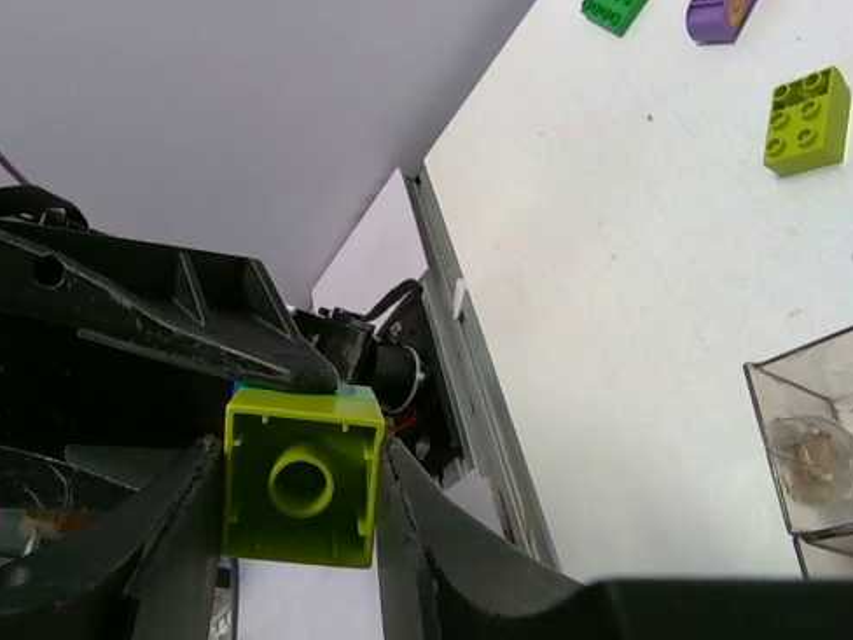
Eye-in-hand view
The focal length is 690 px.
1. Which is closer to the camera if you compare the yellow-green lego at (808, 130) and the green brick at (614, 4)? Answer in a sentence.
The yellow-green lego is closer to the camera.
2. Next, the distance between the yellow-green lego at (808, 130) and the green brick at (614, 4). No need to be exact. Tell me briefly.
About 253 mm, straight-line.
3. Actual length of the yellow-green lego at (808, 130), please. No need to be exact. Answer in a sentence.
I'd say 53 mm.
